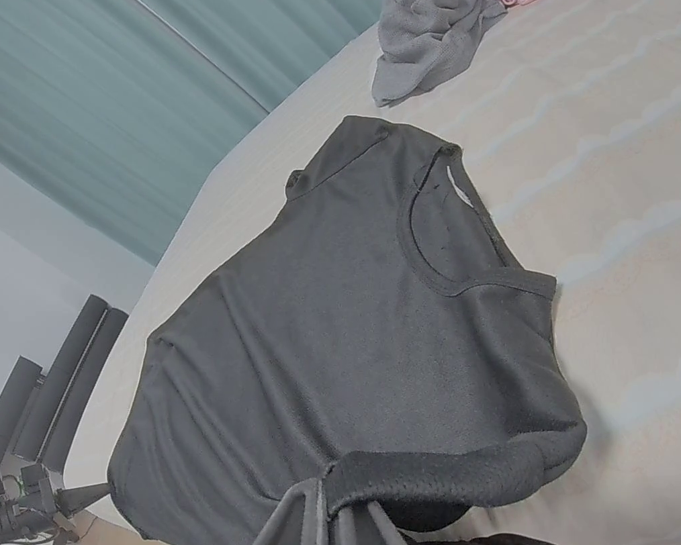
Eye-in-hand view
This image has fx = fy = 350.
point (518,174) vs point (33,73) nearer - point (518,174)
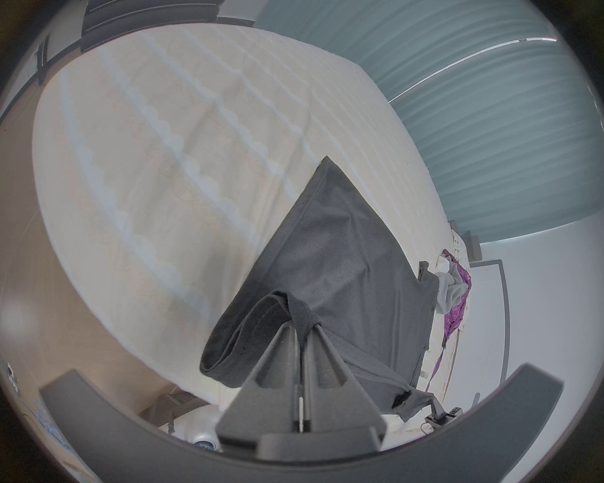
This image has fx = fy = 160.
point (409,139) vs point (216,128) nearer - point (216,128)
